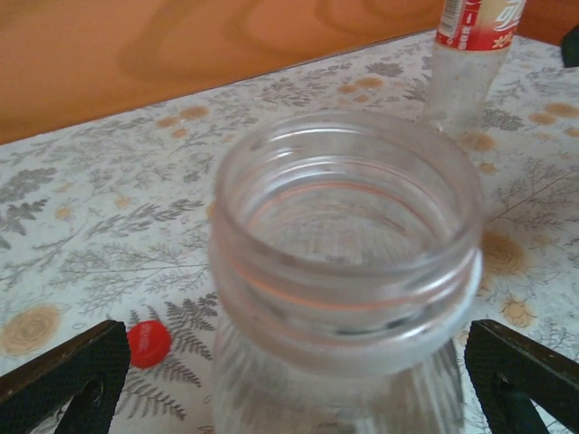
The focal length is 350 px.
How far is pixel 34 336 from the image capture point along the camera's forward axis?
252 millimetres

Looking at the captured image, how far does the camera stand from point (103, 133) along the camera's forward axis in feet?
1.511

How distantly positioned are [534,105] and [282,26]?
400mm

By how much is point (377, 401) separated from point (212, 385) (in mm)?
102

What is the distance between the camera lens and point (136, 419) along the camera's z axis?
209mm

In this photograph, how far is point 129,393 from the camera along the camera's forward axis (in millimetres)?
220

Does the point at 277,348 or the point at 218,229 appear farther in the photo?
the point at 218,229

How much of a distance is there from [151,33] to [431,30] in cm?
52.7

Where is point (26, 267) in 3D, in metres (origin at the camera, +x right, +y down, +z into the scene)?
(-0.226, 0.044, 0.300)

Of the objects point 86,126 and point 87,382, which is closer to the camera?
point 87,382

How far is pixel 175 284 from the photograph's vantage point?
0.279 metres

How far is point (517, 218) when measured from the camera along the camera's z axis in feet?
1.023

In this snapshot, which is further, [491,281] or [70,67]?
[70,67]

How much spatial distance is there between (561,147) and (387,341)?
321mm

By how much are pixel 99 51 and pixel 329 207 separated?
405 millimetres

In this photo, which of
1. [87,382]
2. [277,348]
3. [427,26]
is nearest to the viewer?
[87,382]

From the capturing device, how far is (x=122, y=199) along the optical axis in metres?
0.360

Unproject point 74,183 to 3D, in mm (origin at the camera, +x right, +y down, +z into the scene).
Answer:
(-236, -35, 384)

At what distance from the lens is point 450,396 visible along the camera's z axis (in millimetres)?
208

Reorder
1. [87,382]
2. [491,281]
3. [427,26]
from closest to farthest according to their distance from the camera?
[87,382], [491,281], [427,26]

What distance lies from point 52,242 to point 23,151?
0.645 ft

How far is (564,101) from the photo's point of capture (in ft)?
1.502

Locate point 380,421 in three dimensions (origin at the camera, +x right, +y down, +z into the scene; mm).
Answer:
(52, 118, 201)
